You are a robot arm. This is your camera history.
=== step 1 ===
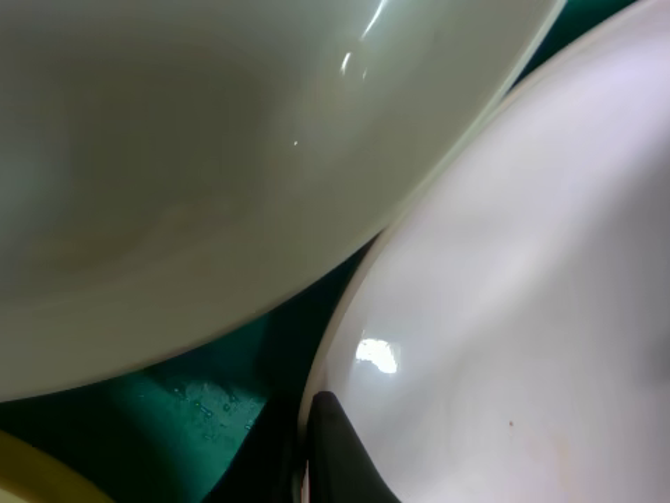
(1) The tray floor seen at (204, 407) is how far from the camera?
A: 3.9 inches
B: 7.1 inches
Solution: A
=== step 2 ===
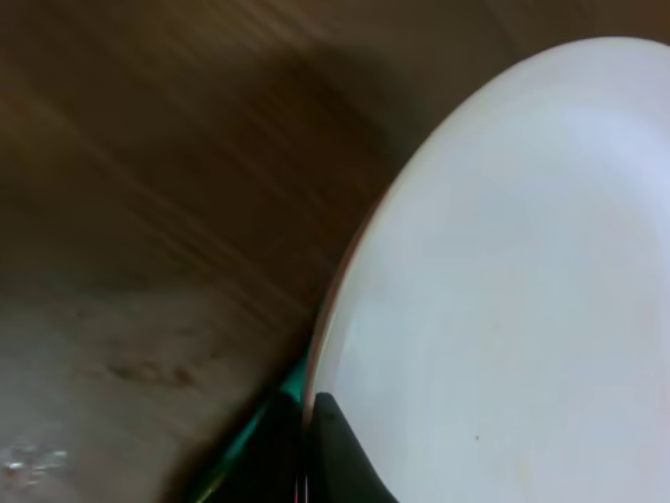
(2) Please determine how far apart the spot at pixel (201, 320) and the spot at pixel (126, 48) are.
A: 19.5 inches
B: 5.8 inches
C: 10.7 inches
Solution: B
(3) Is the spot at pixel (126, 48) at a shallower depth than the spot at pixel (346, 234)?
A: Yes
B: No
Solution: A
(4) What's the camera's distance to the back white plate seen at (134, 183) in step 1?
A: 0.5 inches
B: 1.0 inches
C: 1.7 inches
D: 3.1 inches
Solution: D
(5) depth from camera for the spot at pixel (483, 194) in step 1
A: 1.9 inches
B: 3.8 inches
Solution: B
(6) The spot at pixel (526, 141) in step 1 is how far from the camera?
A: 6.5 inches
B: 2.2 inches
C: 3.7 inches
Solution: C
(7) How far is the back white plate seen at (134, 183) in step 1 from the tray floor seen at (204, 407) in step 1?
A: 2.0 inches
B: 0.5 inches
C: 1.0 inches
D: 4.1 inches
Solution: A
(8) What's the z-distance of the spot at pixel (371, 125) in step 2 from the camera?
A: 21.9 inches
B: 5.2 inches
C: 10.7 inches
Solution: C
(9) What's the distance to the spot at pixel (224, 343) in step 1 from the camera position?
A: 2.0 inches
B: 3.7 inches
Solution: B
